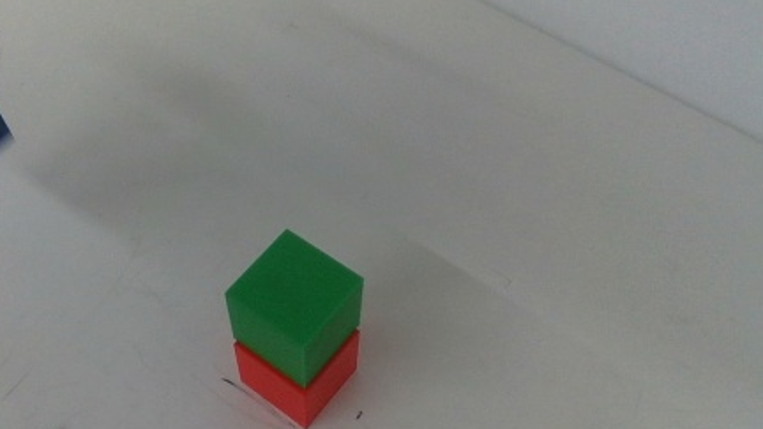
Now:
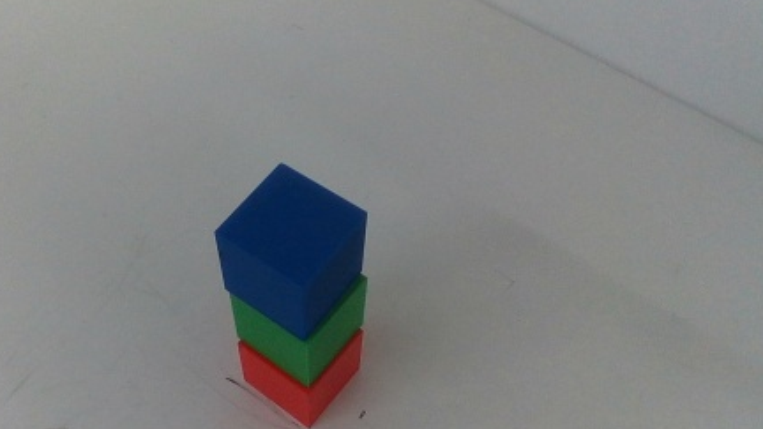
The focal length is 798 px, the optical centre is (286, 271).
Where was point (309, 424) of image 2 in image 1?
[306, 425]
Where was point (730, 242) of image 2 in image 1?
[729, 242]
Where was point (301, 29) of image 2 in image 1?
[298, 28]
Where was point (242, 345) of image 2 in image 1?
[239, 346]
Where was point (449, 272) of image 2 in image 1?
[447, 272]
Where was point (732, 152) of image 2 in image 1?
[731, 151]
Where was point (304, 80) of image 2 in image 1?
[302, 79]
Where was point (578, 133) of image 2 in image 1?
[577, 132]
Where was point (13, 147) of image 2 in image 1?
[9, 147]
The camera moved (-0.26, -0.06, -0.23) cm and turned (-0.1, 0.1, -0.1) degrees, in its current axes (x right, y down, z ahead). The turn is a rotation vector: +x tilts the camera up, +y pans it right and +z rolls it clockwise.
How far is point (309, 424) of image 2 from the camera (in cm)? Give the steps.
In image 1: (306, 425)
Lens distortion: small
Without the rotation = (306, 425) rotated by (0.1, -0.1, 0.1) degrees = (304, 424)
Shift in x = 304 - 309 = -5 px, too small to triangulate
Depth ≈ 46.4 cm
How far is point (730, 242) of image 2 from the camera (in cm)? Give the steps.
In image 1: (729, 242)
Lens distortion: small
Without the rotation = (729, 242) rotated by (0.1, -0.1, 0.1) degrees = (727, 241)
Shift in x = 727 - 730 = -3 px, too small to triangulate
Depth ≈ 53.2 cm
